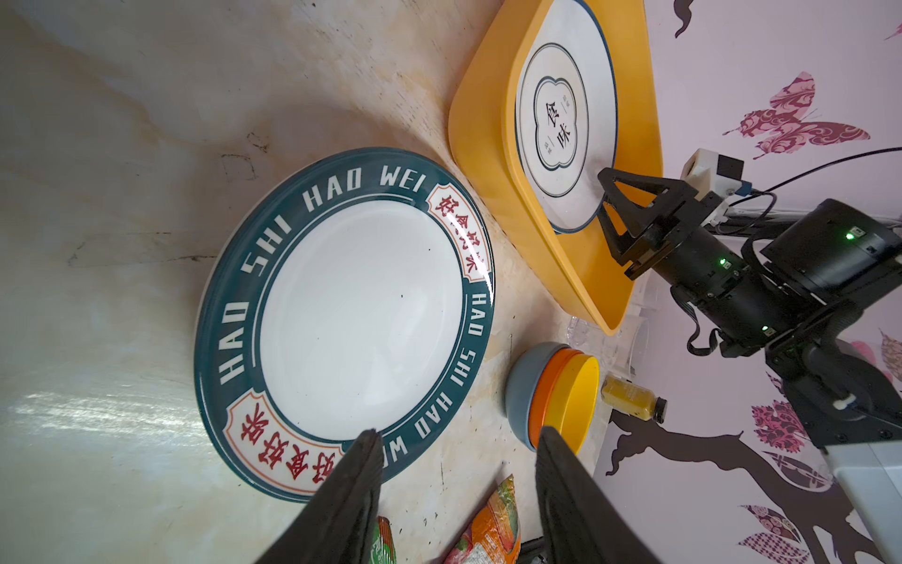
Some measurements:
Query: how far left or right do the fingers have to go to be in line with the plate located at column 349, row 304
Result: left 6.2 cm
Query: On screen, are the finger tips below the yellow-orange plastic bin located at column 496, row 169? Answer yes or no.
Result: yes
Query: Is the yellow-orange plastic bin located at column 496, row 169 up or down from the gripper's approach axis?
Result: up
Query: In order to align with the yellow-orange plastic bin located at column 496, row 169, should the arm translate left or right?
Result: right
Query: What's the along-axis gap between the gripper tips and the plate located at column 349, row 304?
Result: approx. 10.1 cm
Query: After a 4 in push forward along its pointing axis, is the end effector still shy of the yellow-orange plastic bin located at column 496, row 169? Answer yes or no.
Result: yes
